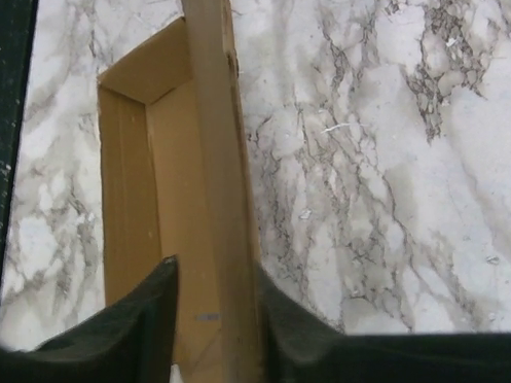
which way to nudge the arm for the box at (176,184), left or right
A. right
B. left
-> B.
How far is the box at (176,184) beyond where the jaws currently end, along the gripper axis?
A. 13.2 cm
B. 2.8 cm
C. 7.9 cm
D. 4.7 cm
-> A.
